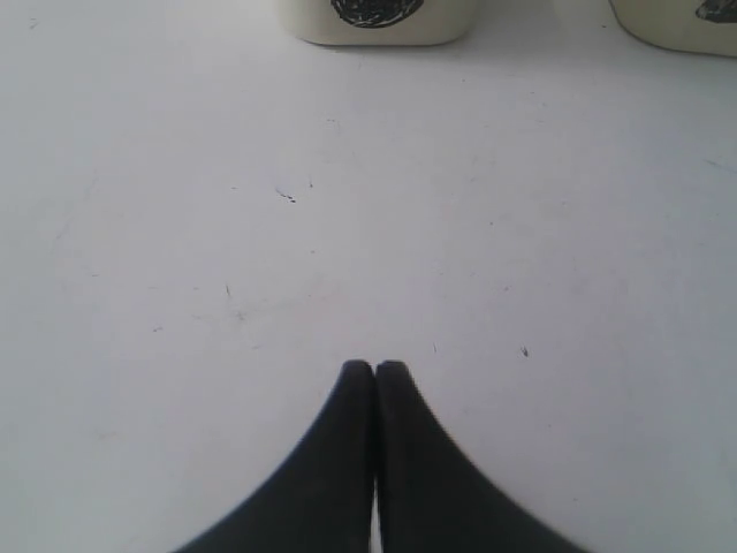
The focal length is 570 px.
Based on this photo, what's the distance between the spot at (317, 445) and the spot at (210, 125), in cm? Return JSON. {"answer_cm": 30.3}
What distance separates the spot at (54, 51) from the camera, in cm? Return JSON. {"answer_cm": 39.6}
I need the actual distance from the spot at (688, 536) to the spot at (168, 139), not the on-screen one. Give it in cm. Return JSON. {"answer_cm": 31.7}
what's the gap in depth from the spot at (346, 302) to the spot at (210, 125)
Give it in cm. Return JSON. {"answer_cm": 8.7}
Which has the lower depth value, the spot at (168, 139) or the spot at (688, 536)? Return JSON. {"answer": "spot at (688, 536)"}
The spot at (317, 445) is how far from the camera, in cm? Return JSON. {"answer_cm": 8.3}
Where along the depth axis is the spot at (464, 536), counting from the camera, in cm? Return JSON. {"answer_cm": 6.1}
